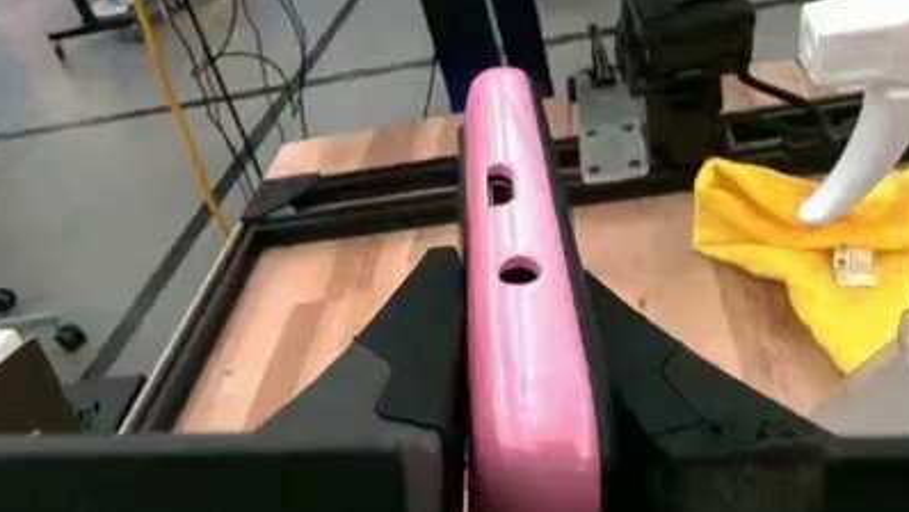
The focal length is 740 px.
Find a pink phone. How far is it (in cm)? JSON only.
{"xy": [542, 414], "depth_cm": 6.3}
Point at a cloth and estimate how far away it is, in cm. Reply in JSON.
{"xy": [750, 232], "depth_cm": 46.1}
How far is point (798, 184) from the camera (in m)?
0.459
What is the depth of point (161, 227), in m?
2.177
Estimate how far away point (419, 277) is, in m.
0.094
